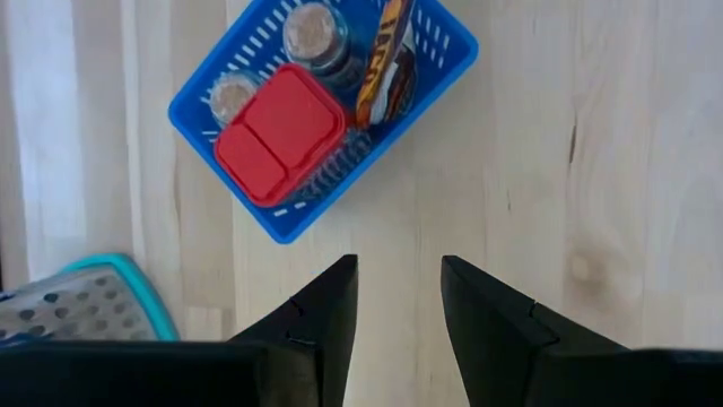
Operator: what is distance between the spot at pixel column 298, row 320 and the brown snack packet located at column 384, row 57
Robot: 5.5 in.
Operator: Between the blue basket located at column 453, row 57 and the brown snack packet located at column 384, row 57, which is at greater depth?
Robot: The blue basket.
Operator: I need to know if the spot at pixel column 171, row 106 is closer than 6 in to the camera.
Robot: No.
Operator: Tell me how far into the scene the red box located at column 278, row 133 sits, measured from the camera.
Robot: 7.0 in.
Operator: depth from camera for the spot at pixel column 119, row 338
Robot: 10.5 in.
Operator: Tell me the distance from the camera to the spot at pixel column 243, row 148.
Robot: 7.2 in.
